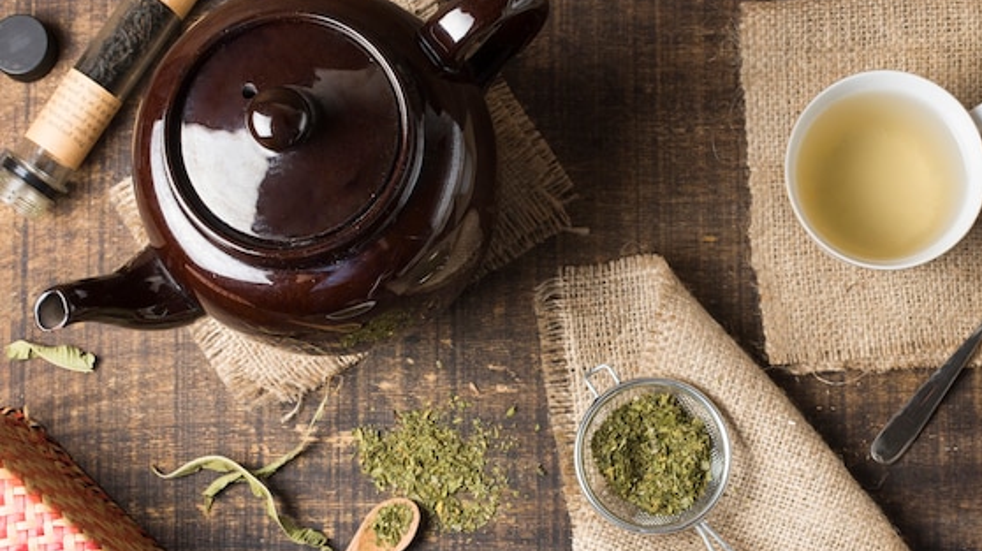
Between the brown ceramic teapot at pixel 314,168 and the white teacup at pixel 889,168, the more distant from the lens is the white teacup.
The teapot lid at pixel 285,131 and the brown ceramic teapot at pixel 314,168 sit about 2.2 centimeters from each other.
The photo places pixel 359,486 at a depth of 80.5 centimeters.
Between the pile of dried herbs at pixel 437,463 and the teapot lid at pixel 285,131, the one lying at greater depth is the pile of dried herbs.
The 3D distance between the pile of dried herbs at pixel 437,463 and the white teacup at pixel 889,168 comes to 25.0 centimeters.
